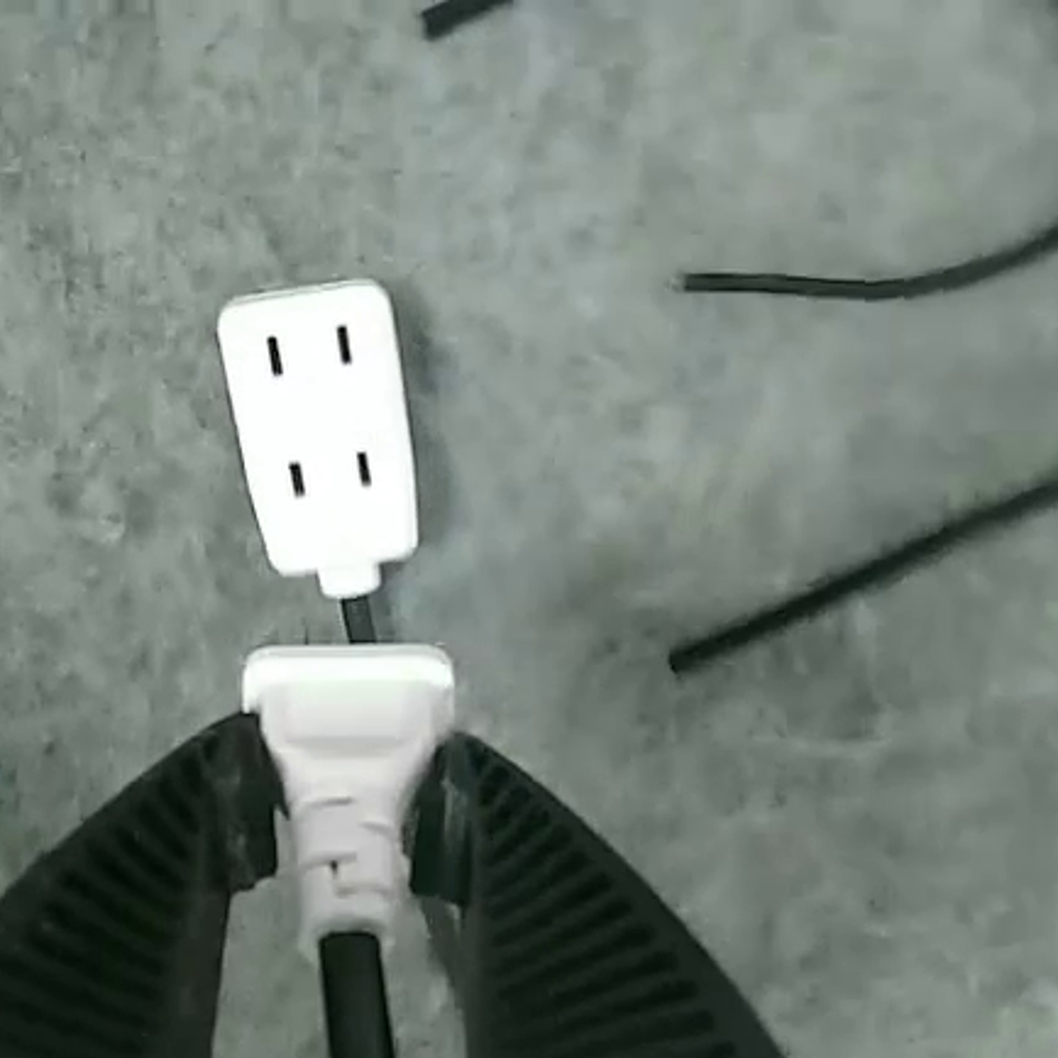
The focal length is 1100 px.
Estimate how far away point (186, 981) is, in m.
0.094
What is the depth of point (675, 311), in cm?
21.5
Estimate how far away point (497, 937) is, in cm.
9.8
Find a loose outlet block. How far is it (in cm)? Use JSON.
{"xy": [316, 428], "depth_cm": 19.8}
